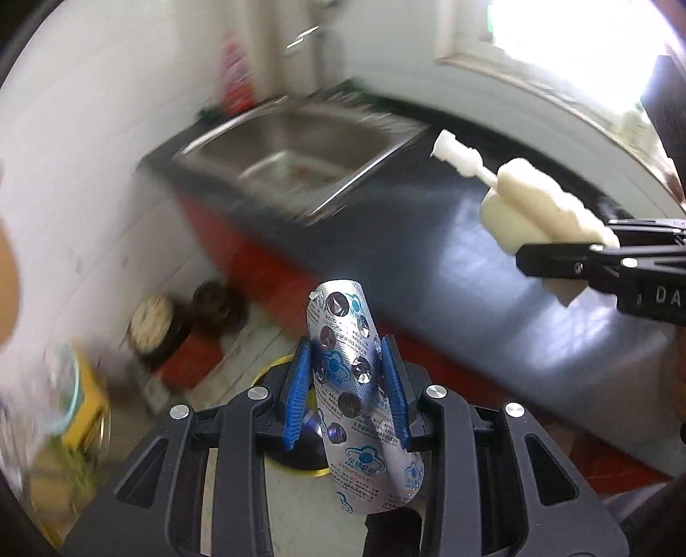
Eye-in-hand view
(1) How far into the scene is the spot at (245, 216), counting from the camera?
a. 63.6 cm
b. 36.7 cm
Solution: b. 36.7 cm
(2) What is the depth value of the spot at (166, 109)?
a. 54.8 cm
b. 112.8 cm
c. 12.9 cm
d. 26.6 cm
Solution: a. 54.8 cm
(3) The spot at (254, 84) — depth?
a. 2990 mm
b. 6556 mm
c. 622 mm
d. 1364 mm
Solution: c. 622 mm
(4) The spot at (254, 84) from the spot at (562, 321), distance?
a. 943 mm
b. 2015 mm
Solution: a. 943 mm
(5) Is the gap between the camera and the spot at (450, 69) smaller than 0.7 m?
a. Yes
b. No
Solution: a. Yes
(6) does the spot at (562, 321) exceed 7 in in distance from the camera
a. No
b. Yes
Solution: b. Yes
